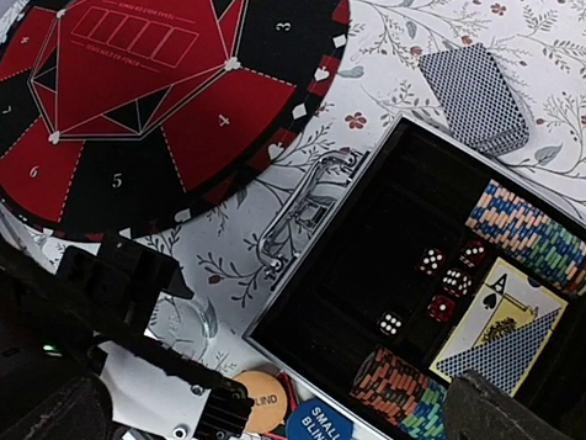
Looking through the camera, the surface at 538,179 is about 31 cm away.
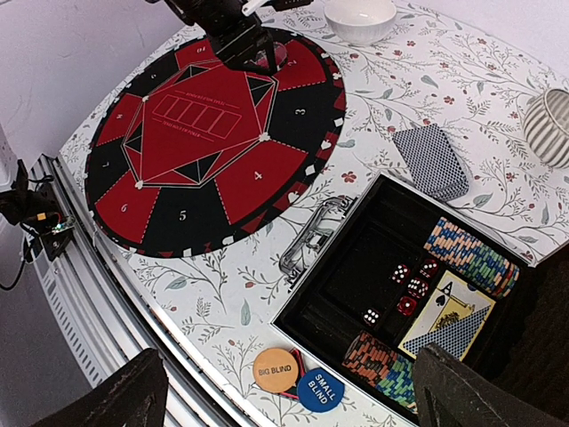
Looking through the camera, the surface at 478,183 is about 32 cm away.
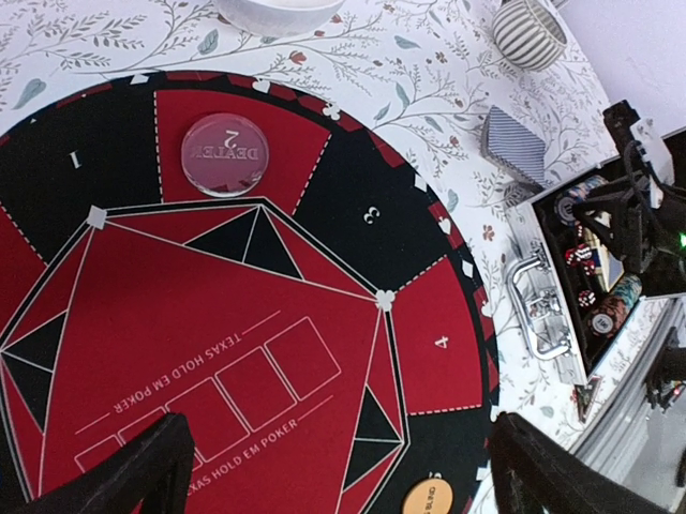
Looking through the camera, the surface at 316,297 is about 24 cm away.
